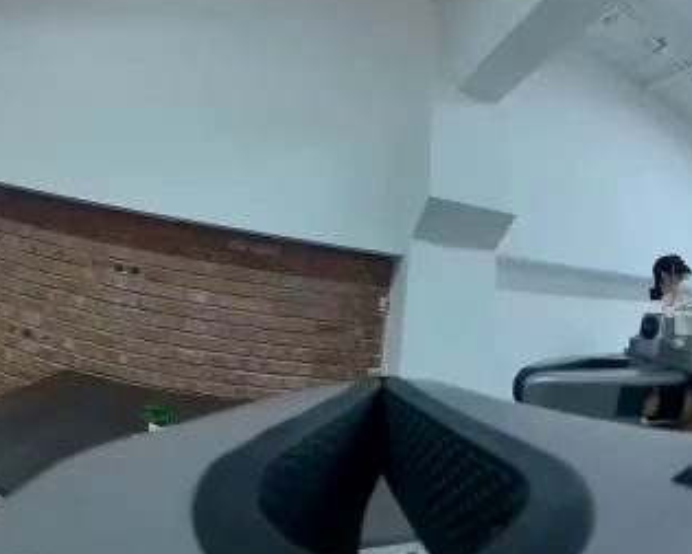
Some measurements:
Depth check: which is nearer the camera, the spot at pixel (266, 425) or the spot at pixel (143, 217)?
The spot at pixel (266, 425).
From this vantage point, how far off is the spot at pixel (233, 49)? A rough figure will do.
4 feet.
Report the point-to-point distance between the spot at pixel (174, 294) and the spot at pixel (266, 425). A rough figure will do.
5 feet.
